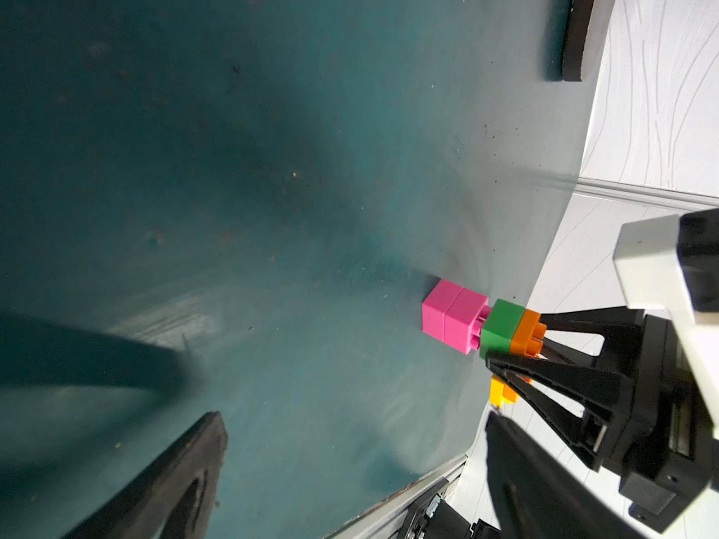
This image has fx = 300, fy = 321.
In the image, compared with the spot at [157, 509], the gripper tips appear higher.
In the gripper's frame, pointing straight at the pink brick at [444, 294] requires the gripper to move down.
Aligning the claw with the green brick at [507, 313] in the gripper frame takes 10 centimeters right and 4 centimeters down.
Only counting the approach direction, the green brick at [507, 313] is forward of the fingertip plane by 11 centimeters.
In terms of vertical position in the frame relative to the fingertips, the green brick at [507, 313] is further up.
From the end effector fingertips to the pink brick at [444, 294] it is 14 centimeters.
